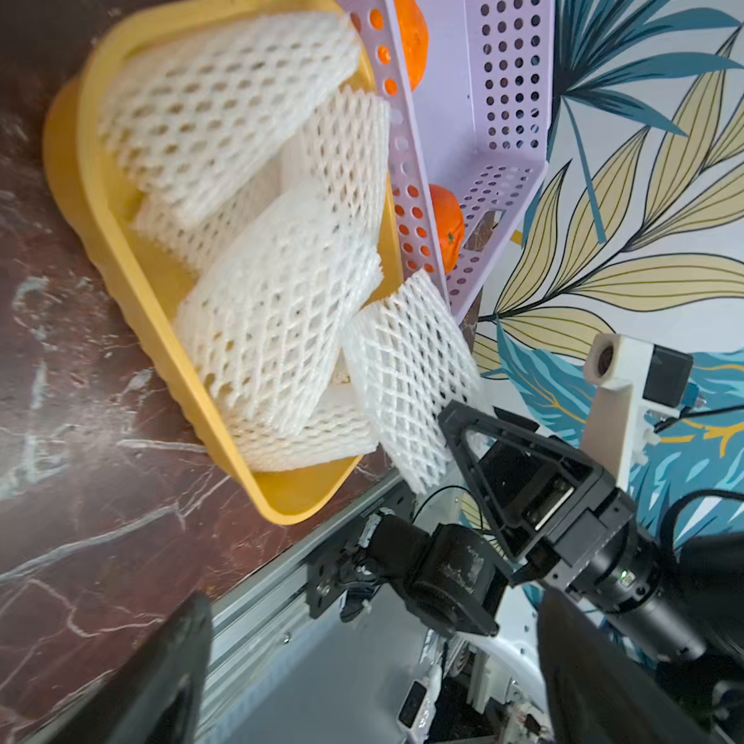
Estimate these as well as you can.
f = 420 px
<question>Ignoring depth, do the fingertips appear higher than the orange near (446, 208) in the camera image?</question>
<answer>No</answer>
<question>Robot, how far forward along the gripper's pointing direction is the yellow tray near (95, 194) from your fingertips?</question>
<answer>7.8 centimeters</answer>
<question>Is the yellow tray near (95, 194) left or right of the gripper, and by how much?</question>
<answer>8.7 centimeters to the left</answer>
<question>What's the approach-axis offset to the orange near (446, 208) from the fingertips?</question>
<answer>28.6 centimeters</answer>
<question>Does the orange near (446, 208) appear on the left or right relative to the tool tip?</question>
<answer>Right</answer>
